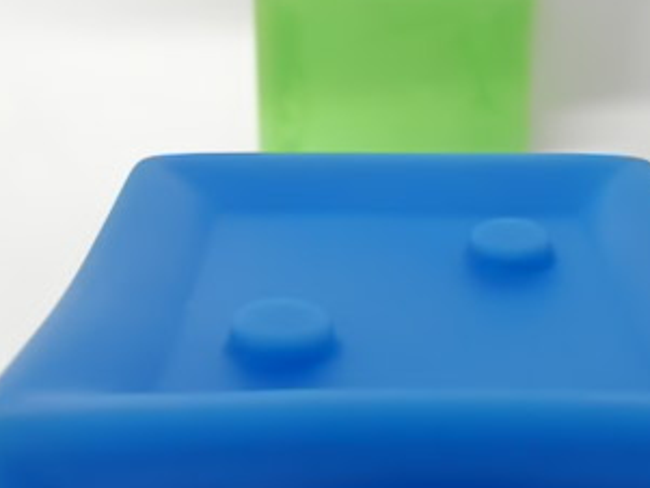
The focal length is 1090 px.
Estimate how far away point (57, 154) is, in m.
0.273
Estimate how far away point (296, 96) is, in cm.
21.6
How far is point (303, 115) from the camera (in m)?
0.217
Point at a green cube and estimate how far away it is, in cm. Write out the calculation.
Location: (394, 48)
Edges: (257, 46), (527, 50)
Apparent size = √((527 − 257)² + (50 − 46)²) = 270 px
Physical size ≈ 5.2 cm
Depth = focal length × physical size ÷ apparent size = 1090 × 5.2 ÷ 270 = 21.0 cm
